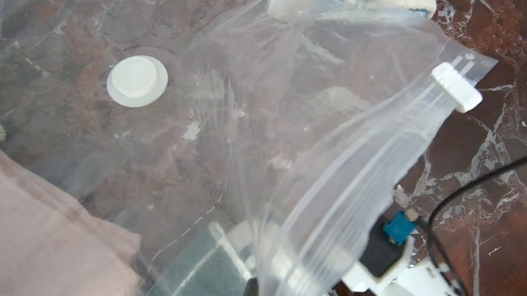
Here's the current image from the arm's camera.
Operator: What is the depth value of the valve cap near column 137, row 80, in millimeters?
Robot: approx. 236 mm
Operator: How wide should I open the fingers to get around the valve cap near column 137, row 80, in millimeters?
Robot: approx. 59 mm
